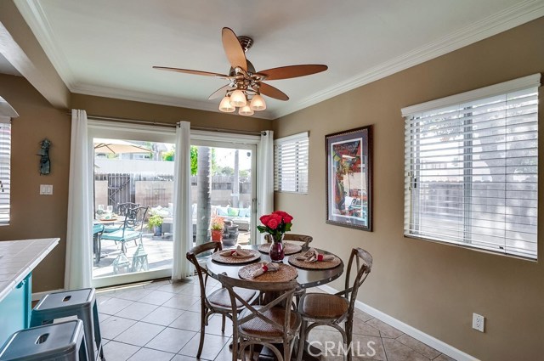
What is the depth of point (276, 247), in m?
2.271
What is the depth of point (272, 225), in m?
2.186
